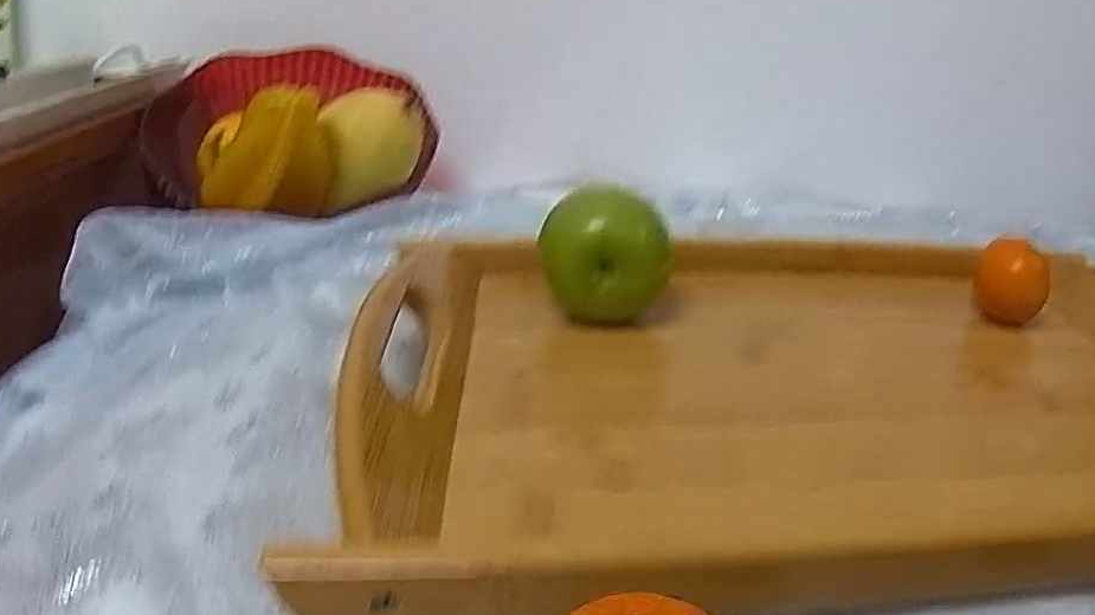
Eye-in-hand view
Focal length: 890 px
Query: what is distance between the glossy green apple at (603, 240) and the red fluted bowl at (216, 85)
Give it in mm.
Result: That's roughly 427 mm.
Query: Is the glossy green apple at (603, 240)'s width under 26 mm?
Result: Nope
